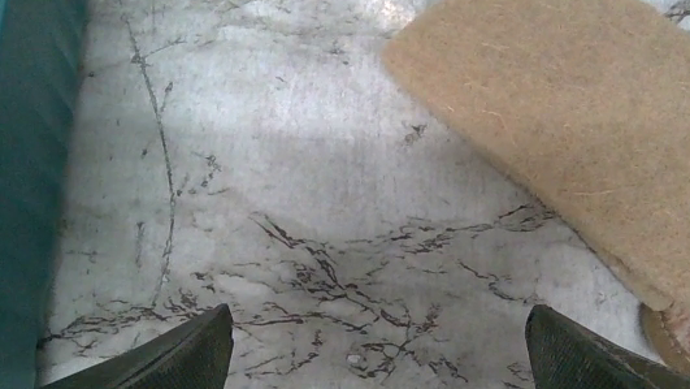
[request] Left or right: where is the teal basket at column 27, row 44 relative to the jaws?
[reply] Left
[request] From the tips of the fingers, how far forward along the approach axis is the teal basket?
[reply] 6.3 cm
